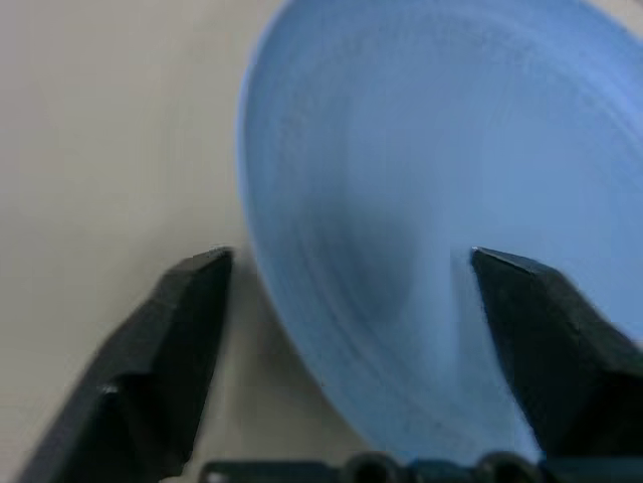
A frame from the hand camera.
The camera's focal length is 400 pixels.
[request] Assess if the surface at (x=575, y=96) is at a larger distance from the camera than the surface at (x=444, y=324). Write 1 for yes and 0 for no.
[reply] 1
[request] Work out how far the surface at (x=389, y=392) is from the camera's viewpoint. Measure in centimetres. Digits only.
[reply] 10.2
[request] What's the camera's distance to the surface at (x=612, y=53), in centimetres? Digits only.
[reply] 16.8
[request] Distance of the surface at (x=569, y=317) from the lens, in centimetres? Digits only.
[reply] 7.0
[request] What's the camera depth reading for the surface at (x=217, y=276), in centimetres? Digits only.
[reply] 8.8
